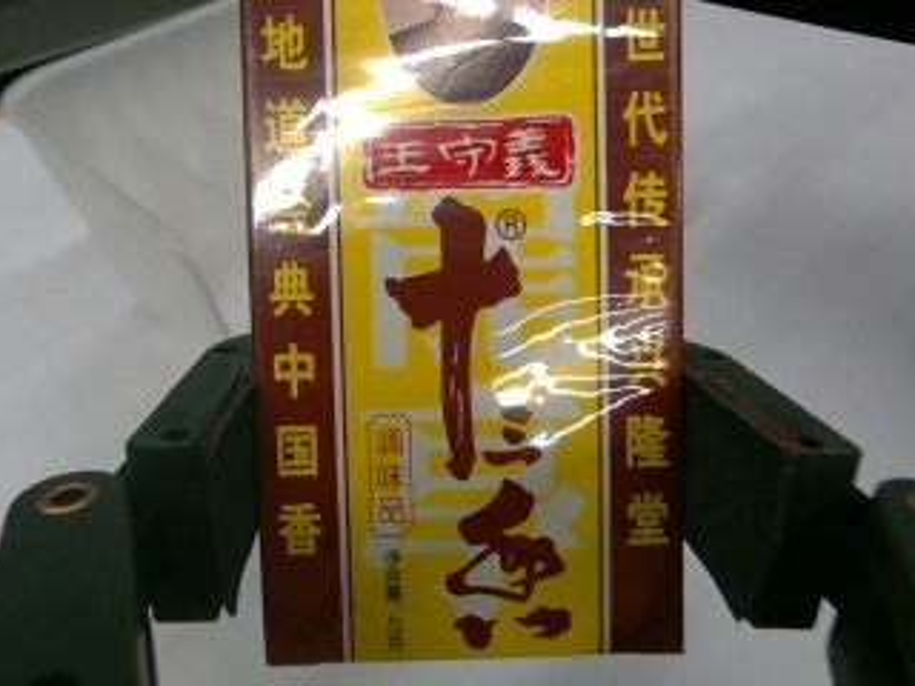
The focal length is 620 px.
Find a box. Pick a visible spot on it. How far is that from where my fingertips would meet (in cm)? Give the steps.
Where the fingertips would meet: pixel (453, 384), depth ≈ 11.4 cm
Box: pixel (464, 121), depth ≈ 7.4 cm
Ahead = object depth − fingertip depth = 7.4 − 11.4 = -4.0 cm
Right of the fingertips ≈ -0.2 cm
Down from the fingertips ≈ -3.4 cm
Straight-line distance = √(ahead² + right² + down²) = √((-4.0)² + (-0.2)² + (-3.4)²) = 5.3 cm
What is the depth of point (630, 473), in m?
0.076
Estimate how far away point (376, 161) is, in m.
0.074
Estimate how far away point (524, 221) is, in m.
0.075
